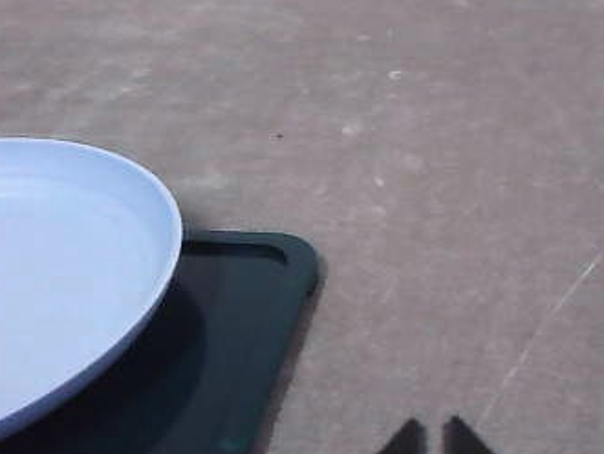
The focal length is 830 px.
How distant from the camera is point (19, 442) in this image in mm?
287

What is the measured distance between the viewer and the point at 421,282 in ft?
1.139

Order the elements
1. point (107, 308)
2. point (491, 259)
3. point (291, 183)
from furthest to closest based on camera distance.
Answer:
point (291, 183) → point (491, 259) → point (107, 308)

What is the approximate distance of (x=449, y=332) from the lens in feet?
1.044

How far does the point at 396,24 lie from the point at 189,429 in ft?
1.368

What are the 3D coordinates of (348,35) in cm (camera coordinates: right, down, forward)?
(3.4, -13.8, 60.4)

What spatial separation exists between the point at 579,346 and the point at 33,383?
197 millimetres

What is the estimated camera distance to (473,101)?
0.497 m

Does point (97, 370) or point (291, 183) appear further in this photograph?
point (291, 183)

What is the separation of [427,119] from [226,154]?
4.60 inches

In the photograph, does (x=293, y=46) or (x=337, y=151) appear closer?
(x=337, y=151)

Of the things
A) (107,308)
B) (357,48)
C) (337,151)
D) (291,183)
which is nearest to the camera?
(107,308)

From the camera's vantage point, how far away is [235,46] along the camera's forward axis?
23.59 inches

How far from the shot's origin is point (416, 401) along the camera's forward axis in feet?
0.945

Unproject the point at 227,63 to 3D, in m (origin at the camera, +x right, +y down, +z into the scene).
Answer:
(-0.049, -0.110, 0.576)

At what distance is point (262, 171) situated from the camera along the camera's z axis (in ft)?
1.449

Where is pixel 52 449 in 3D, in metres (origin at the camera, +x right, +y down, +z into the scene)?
(-0.080, 0.072, 0.283)

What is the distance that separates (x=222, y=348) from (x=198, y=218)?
0.105 m

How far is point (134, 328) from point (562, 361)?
153 millimetres

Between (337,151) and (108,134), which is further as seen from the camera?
(108,134)

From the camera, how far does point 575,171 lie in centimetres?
41.5

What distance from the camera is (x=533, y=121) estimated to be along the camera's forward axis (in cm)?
46.7

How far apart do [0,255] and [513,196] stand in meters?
0.232
